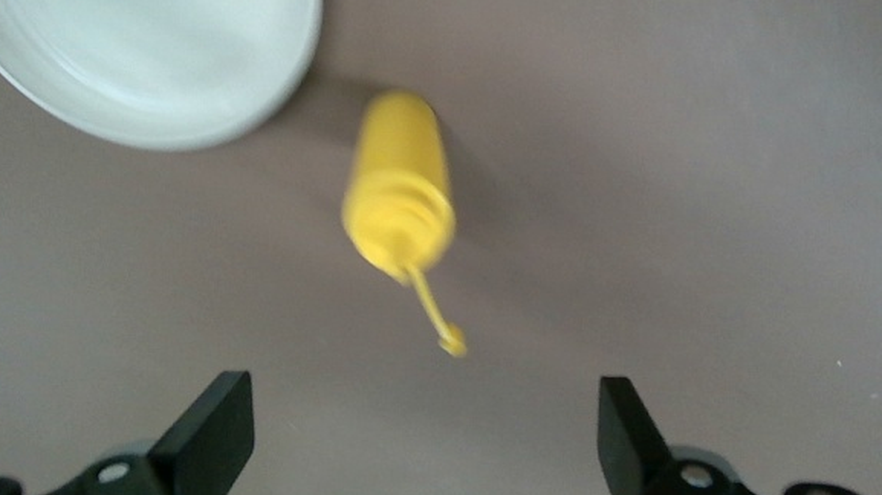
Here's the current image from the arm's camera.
<question>what's the forward distance to the mustard @ (398, 184) from the fingertips along the tool axis
Reply in plain English.</question>
<answer>Close to 13.1 centimeters.</answer>
<question>Identify whether the end effector should move up or down in the wrist image to point at the mustard @ (398, 184). Reply in plain English.</question>
<answer>Shift up, then it points at the mustard @ (398, 184).</answer>
<question>With respect to the gripper, is the mustard @ (398, 184) located on the left or on the right? Reply in plain English.</question>
<answer>Going by the photo, left.</answer>
